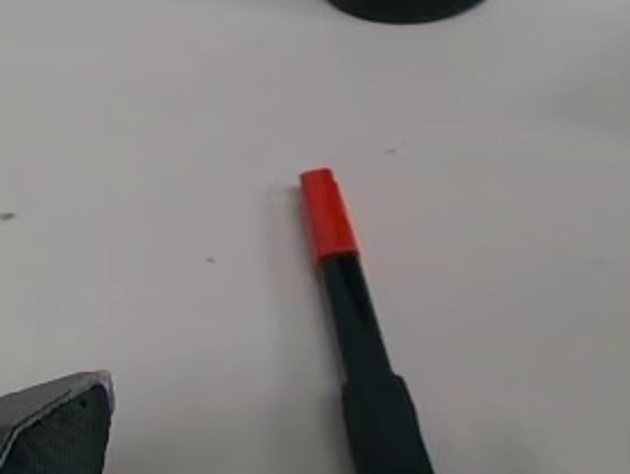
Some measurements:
The picture puts the black marker at (381, 454) at a depth of 15.7 centimeters.
The picture puts the point at (32, 422) at a depth of 7.9 centimeters.
The picture puts the point at (64, 459) at a depth of 8.6 centimeters.
The picture puts the point at (75, 434) at a depth of 9.1 centimeters.
The picture puts the point at (264, 307) at a depth of 19.5 centimeters.
The picture puts the point at (320, 366) at a depth of 18.2 centimeters.
Along the camera's viewing axis, the point at (336, 413) is 17.3 centimeters out.
The camera is separated from the point at (209, 284) by 20.2 centimeters.
